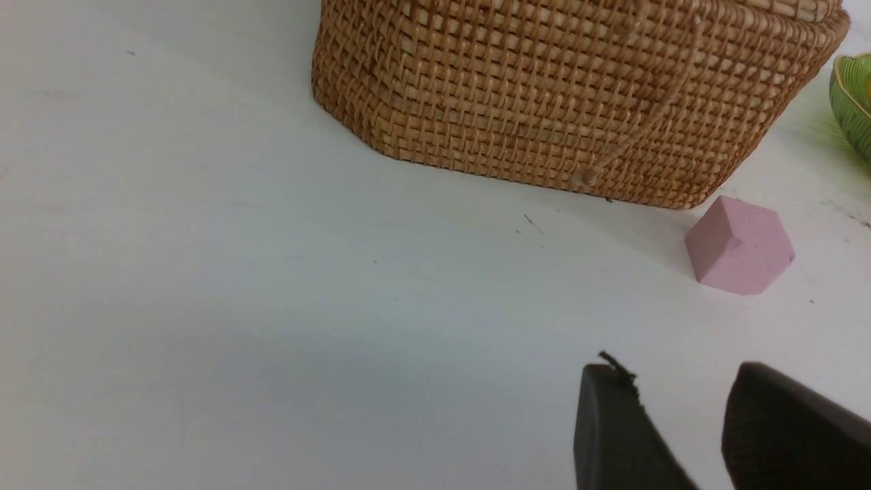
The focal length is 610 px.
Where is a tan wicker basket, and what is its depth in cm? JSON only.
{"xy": [600, 97], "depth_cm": 30.4}
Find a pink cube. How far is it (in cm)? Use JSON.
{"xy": [742, 254], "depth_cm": 31.2}
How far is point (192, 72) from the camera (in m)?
0.33
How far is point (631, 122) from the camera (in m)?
0.32
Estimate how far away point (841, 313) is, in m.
0.35
